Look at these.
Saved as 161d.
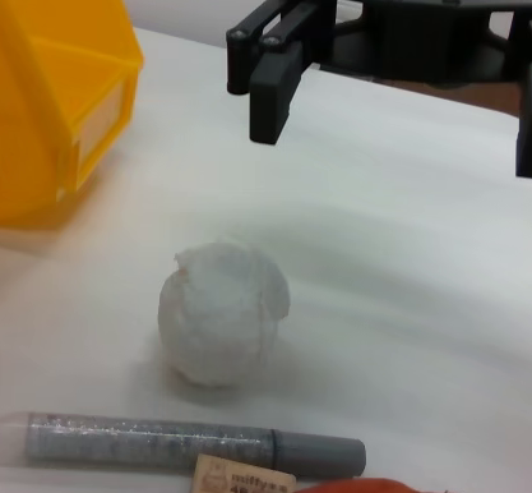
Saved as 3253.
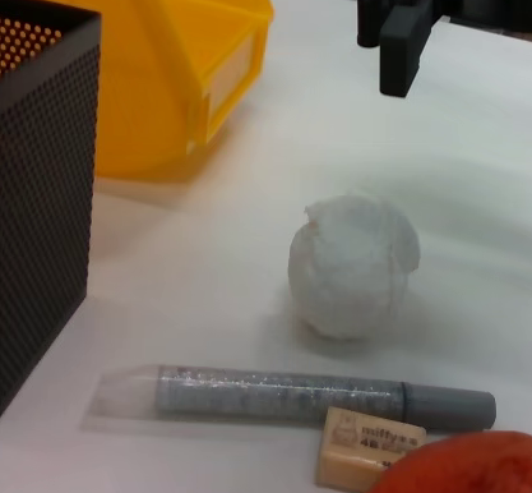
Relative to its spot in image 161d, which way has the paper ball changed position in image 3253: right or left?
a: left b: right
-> b
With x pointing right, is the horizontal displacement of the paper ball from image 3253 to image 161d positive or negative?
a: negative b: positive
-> a
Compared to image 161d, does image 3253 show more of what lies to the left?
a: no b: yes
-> b
